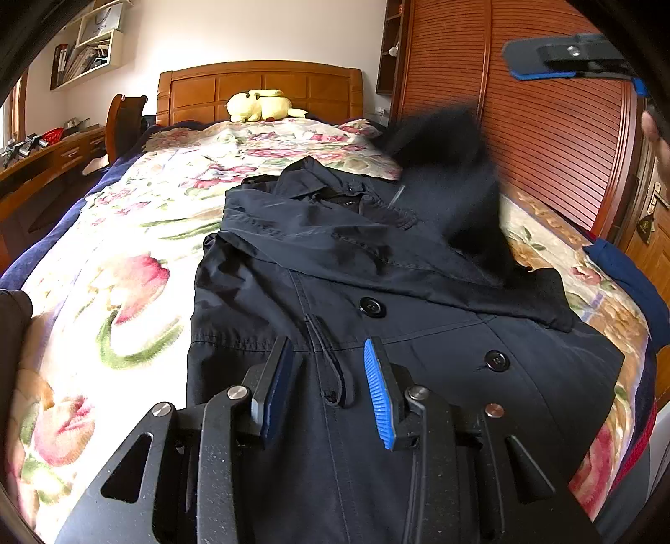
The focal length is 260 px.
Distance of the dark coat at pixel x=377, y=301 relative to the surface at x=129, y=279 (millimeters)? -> Roughly 279 millimeters.
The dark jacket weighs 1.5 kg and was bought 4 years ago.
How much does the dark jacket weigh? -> 1.5 kg
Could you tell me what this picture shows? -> A dark jacket lies on a bed with a flowery cover in a bedroom, with black and blue gripper jaws in the foreground and part of another gripper at the upper right.
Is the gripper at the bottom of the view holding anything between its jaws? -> No, its jaws are open over the dark jacket and nothing is clearly gripped between them.
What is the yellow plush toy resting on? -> The bed, near the headboard
